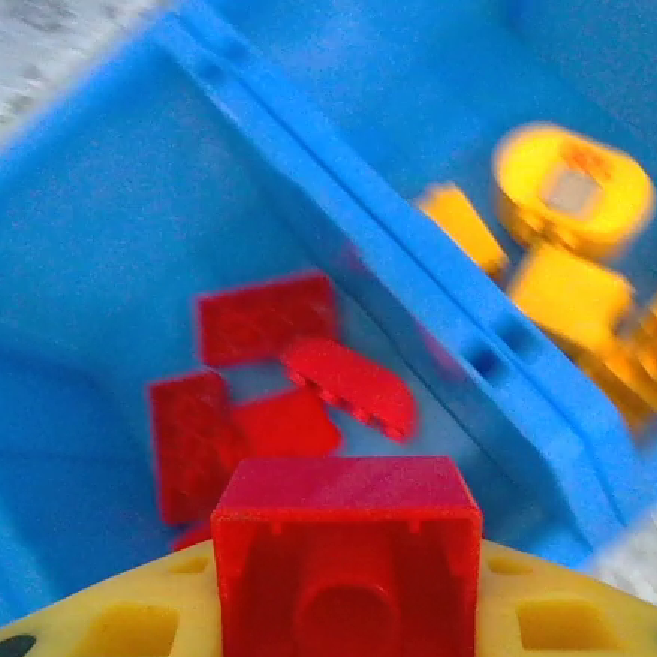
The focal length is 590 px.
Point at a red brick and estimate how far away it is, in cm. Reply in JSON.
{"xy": [344, 511], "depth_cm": 7.4}
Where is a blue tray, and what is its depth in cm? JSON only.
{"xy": [451, 316], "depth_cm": 16.2}
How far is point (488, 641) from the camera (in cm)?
6.8
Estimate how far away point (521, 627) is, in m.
0.06
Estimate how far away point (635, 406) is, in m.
0.22
